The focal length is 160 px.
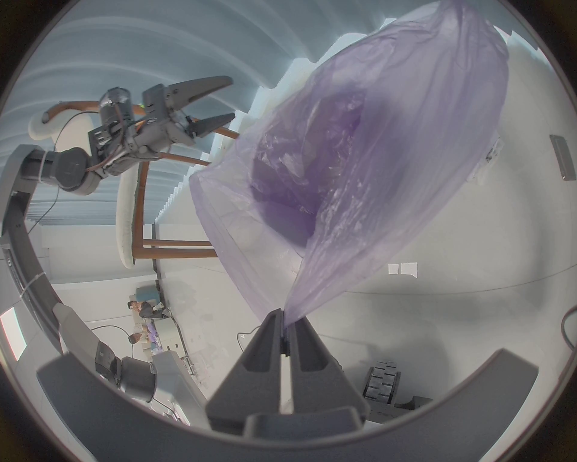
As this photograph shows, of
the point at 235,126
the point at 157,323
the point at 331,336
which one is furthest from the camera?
the point at 157,323

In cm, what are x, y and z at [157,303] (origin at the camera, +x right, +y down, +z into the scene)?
(-248.9, 136.5, 225.3)

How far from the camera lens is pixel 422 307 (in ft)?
0.85

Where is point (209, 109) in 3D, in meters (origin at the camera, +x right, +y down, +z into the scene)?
(-0.366, -0.563, 0.568)

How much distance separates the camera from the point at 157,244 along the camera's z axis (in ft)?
1.83

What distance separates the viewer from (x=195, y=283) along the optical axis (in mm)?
1107

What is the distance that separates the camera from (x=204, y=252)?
42.0cm

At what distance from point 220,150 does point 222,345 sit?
1.25 m

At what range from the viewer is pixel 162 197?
1.43m

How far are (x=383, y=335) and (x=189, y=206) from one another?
1.41 meters

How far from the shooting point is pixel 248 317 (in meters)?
0.66

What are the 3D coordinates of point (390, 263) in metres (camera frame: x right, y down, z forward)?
(0.233, 0.073, 0.317)

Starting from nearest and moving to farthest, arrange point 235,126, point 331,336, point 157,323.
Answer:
point 331,336 < point 235,126 < point 157,323

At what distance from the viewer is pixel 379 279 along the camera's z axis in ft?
1.07

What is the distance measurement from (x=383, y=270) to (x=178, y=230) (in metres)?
1.72

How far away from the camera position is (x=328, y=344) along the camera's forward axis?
408mm

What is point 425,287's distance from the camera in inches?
10.24

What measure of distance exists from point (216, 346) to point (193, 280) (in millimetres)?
557

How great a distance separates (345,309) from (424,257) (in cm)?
23.5

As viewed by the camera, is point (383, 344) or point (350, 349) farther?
point (350, 349)

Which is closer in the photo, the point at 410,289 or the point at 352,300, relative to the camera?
the point at 410,289

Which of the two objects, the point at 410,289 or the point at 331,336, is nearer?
the point at 410,289

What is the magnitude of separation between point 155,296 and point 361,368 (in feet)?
11.51
